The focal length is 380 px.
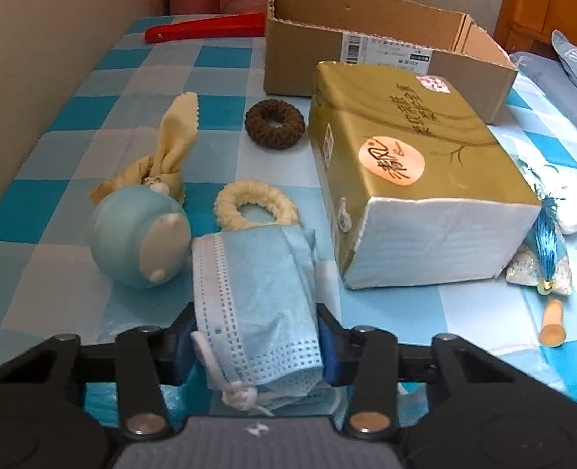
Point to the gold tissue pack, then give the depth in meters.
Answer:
[410,180], 0.151 meters

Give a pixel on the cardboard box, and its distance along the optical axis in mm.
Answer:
[364, 52], 270 mm

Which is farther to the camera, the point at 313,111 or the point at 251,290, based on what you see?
the point at 313,111

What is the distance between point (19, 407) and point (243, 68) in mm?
346

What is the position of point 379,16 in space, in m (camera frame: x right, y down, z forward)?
(0.104, -0.236, 0.358)

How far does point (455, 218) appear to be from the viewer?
15.3 centimetres

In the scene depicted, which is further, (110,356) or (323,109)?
(323,109)

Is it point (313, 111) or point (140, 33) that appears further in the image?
point (140, 33)

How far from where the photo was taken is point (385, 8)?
35.1 cm

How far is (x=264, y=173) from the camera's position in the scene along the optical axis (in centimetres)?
23.7

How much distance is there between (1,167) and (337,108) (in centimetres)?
22.4

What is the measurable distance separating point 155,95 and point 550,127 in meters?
0.417

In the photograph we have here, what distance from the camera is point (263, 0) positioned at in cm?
49.3

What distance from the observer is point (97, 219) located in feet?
0.485

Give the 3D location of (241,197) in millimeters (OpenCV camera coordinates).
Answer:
(-26, -21, 210)

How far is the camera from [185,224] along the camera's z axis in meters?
0.164

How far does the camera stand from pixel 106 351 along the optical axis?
3.51 inches

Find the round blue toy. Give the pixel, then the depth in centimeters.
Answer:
(140, 236), 14.5 centimeters

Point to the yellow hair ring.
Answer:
[255,206]

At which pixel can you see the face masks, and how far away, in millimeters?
(257, 303), 130 millimeters

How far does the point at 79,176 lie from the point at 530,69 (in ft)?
3.656

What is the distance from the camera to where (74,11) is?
0.878ft
